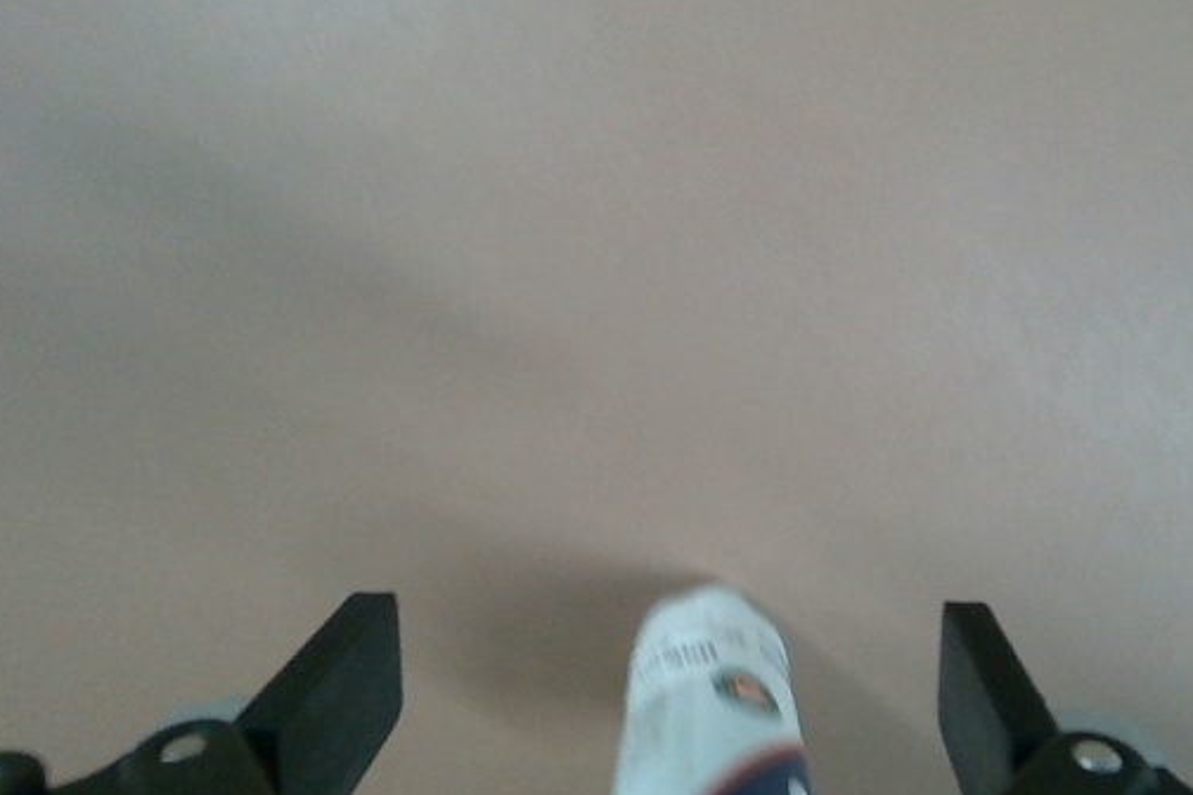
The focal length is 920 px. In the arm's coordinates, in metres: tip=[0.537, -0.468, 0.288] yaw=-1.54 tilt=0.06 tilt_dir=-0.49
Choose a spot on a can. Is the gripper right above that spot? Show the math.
Can: pixel (708, 786)
Where the gripper would land: (691, 413)
Gap right in the picture: about 0.006 m
Gap up in the picture: about -0.094 m
Picture right, in the arm's axes = (cos(yaw), sin(yaw)) = (cos(-1.54), sin(-1.54)) = (0.031, -1.000)
Picture up, in the arm's axes = (-sin(yaw), cos(yaw)) = (1.000, 0.031)
Move = gap right * picture right + gap up * picture up = 0.006 * (0.031, -1.000) + (-0.094) * (1.000, 0.031) = (-0.094, -0.009) m
Goal = tip + move = (0.537, -0.468) + (-0.094, -0.009) = (0.443, -0.477) m
Distance to move = sqrt((-0.094)^2 + (-0.009)^2) = 0.094 m
Lined up (within 0.02 m)? 0.094 >= 0.02, so no
